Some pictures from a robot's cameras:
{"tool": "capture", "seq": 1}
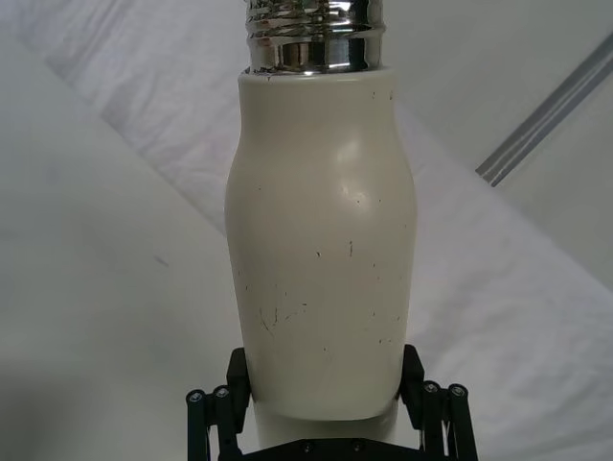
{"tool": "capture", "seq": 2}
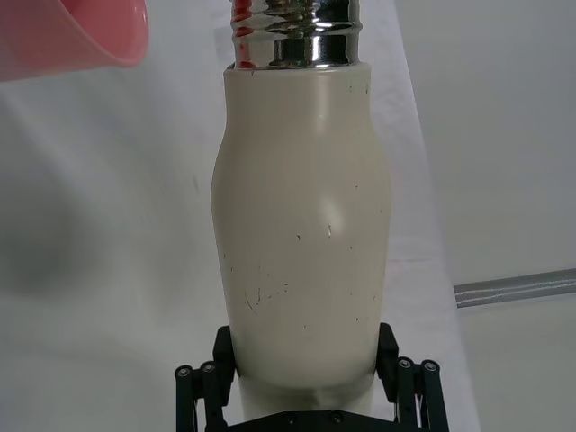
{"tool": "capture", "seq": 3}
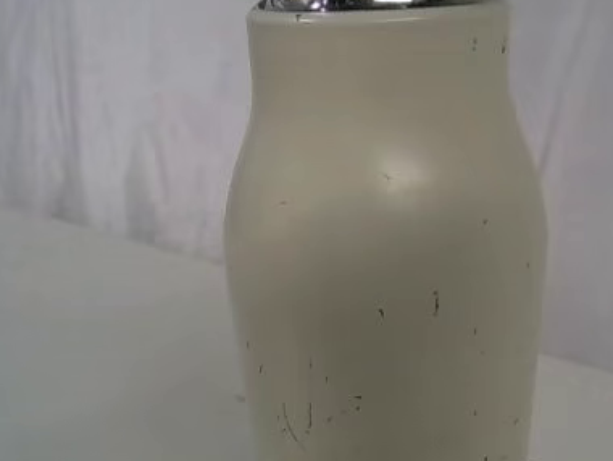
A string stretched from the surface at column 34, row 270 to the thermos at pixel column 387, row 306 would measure 57.7 cm.
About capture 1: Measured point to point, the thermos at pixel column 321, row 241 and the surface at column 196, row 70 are 56.0 cm apart.
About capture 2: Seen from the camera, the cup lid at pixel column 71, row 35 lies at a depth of 9.9 cm.
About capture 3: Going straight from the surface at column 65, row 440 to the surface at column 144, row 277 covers 24.1 cm.
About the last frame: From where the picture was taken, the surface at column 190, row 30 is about 61.1 cm away.
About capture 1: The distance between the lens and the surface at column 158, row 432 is 25.0 cm.
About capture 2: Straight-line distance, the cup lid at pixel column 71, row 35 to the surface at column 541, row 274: 77.5 cm.
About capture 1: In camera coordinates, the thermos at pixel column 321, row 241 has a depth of 10.9 cm.
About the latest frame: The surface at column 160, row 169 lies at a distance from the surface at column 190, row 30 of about 14.4 cm.
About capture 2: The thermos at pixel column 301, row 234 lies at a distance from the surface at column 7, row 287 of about 14.0 cm.
